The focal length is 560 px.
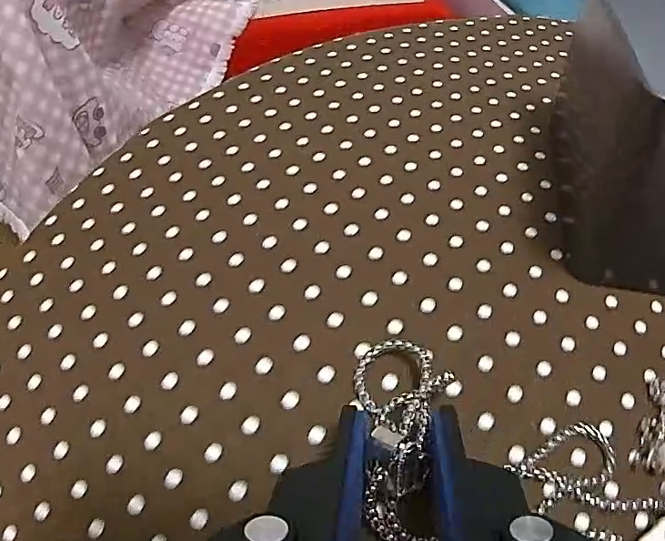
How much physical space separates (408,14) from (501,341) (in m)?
1.111

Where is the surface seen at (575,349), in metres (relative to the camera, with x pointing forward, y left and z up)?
(0.146, -0.068, -0.022)

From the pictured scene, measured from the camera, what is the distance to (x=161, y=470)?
0.125 metres

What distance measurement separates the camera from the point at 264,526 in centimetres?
7.4

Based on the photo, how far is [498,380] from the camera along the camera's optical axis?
14.0cm

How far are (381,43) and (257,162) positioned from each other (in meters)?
0.105

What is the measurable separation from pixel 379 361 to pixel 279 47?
1056mm

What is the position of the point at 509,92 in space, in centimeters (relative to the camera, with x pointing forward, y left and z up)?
(23.1, -7.8, 8.0)

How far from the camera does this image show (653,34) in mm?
176

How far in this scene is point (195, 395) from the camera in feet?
0.455

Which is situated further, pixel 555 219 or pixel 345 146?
pixel 345 146

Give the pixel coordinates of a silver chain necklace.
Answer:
(397, 481)

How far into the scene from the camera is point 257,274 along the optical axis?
16.4cm

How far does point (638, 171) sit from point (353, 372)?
9.1 cm

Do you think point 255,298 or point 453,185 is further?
point 453,185

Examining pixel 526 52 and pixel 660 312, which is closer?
pixel 660 312

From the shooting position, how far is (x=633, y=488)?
117 millimetres

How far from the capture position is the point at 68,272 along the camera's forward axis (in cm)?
16.6
